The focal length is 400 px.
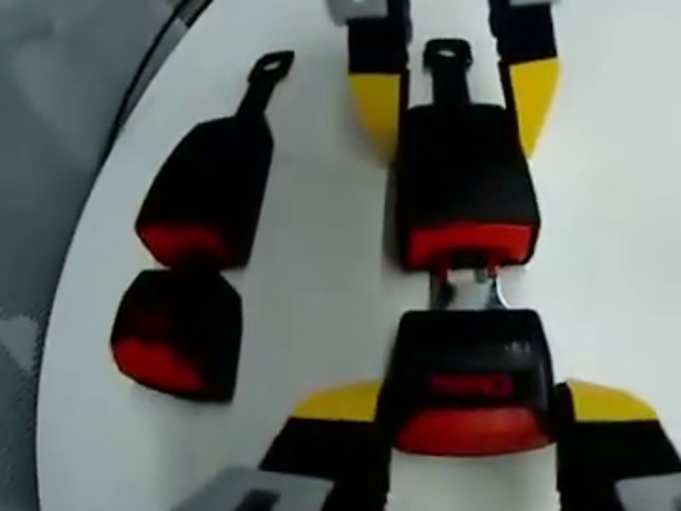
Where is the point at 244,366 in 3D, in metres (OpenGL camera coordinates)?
(-0.040, -0.044, -0.153)

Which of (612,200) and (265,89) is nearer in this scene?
(612,200)

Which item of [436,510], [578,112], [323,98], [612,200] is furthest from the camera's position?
[323,98]

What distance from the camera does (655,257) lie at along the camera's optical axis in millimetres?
130

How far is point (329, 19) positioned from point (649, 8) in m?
0.276

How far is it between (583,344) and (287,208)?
5.44 inches

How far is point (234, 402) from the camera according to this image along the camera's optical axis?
0.147 metres

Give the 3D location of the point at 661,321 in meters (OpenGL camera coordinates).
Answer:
(0.122, -0.031, -0.118)

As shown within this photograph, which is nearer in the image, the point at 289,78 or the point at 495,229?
the point at 495,229

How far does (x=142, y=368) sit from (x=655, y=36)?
37.3 cm

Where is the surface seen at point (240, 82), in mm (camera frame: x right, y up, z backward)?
(-72, 110, -244)

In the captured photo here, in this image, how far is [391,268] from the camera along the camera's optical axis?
15.8cm

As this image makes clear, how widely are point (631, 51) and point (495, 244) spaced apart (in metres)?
0.202

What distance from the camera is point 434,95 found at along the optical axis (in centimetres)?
19.1

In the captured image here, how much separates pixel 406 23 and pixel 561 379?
0.148m

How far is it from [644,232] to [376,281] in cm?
11.9

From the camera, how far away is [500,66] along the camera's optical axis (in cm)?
13.2

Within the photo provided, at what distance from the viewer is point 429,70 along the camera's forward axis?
8.20 inches

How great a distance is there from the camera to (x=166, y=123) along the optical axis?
0.241m

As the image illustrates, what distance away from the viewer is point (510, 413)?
0.099 m

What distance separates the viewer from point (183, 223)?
0.495ft

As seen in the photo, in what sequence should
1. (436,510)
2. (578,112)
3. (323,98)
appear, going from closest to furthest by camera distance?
1. (436,510)
2. (578,112)
3. (323,98)

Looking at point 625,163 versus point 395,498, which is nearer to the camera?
point 395,498
